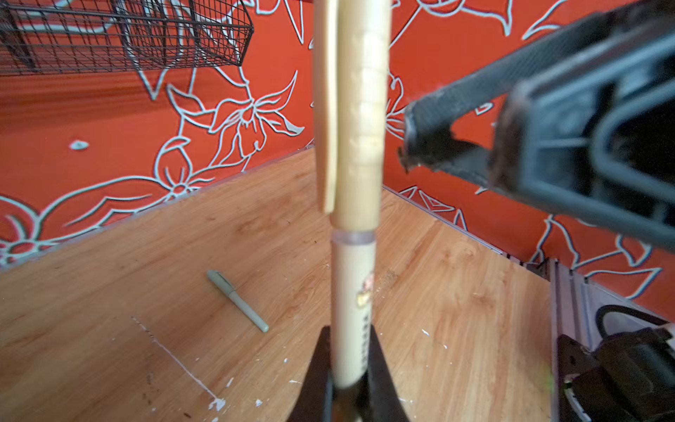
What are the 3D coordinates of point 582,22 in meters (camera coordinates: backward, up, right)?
(-0.081, 0.058, 0.082)

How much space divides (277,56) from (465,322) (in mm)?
673

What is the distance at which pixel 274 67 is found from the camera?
59.1cm

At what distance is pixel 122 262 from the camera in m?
0.384

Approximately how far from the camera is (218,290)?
376 mm

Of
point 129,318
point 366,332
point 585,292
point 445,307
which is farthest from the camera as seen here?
point 585,292

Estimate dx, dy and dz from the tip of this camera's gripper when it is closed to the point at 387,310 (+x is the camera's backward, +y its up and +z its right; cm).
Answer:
(-30.7, -12.0, 7.7)

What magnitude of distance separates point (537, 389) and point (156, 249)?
25.09 inches

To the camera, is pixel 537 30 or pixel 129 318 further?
pixel 537 30

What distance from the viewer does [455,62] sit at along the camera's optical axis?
53.6 cm

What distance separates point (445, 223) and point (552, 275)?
24.6 centimetres

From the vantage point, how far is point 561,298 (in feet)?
1.599

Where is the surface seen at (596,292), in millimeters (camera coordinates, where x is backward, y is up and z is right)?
(-517, -183, 555)

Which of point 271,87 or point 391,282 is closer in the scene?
point 391,282

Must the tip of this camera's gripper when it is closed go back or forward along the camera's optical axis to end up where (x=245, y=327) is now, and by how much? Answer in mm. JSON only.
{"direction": "forward", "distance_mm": 248}

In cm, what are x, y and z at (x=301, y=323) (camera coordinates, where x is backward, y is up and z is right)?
(-36.1, -17.1, -6.4)

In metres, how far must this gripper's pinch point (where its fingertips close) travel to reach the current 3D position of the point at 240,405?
0.280

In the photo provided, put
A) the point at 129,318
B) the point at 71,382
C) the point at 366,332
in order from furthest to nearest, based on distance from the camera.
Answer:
the point at 129,318
the point at 71,382
the point at 366,332

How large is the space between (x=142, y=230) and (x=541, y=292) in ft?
2.590

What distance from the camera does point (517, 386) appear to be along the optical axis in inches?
13.58

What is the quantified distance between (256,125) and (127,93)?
27.0cm

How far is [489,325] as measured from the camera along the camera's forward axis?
1.351 ft

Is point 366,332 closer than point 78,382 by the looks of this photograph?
Yes

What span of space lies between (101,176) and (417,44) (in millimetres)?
698

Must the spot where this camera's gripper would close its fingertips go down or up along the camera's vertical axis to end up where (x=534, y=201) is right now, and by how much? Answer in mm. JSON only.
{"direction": "up", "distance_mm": 51}

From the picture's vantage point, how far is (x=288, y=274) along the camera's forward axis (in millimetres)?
420

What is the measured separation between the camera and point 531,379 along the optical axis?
35.5cm
